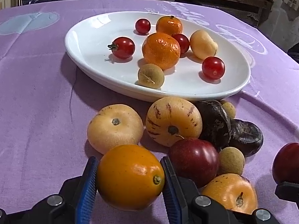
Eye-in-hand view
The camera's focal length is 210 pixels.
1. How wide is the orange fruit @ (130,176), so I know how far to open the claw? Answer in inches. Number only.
1.4
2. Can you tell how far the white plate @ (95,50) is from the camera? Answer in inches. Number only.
11.1
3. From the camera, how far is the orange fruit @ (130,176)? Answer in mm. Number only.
97
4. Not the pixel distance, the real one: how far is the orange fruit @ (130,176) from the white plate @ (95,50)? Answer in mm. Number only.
224
